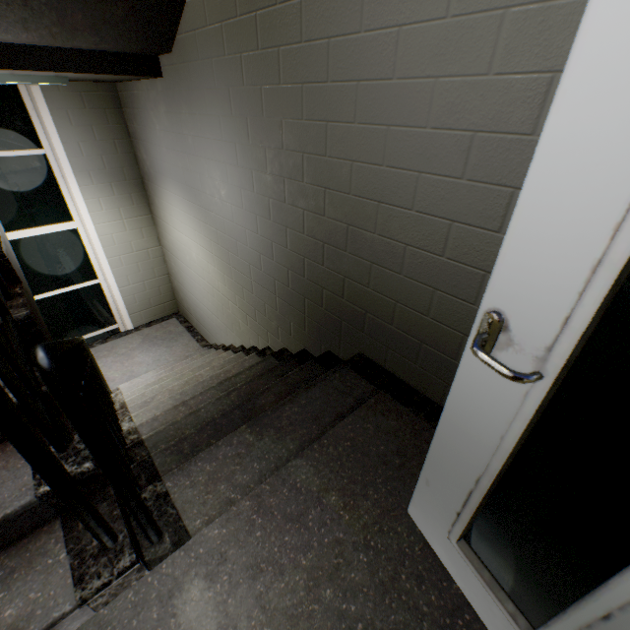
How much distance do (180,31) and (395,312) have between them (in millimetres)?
2662

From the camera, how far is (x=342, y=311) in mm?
2158

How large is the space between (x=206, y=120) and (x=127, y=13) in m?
0.74

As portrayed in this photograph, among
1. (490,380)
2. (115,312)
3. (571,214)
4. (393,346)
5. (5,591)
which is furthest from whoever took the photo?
(115,312)

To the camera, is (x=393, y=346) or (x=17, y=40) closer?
(x=393, y=346)

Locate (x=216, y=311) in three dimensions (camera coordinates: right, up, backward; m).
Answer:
(-1.31, 0.05, -4.18)

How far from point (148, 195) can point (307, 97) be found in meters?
3.76

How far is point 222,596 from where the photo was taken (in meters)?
1.10

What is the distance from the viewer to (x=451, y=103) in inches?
47.0

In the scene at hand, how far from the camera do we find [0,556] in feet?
3.41

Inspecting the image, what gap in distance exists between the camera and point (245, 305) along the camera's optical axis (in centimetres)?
337

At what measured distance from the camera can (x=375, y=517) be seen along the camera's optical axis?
131 cm

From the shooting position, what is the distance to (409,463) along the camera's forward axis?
1506 millimetres

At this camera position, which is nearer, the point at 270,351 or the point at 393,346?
the point at 393,346

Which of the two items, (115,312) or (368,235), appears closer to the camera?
(368,235)

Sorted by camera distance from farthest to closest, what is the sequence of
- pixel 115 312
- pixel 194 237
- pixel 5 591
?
pixel 115 312
pixel 194 237
pixel 5 591

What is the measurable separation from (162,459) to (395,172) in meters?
1.89

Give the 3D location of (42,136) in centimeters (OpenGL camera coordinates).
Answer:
(-325, 213, -376)

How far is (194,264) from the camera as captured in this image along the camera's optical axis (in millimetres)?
4137

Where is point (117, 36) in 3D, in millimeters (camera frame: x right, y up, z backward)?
(-1434, 2021, -2289)

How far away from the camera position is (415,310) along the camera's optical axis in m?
1.68

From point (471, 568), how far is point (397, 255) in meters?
1.29

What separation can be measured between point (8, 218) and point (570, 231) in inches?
216
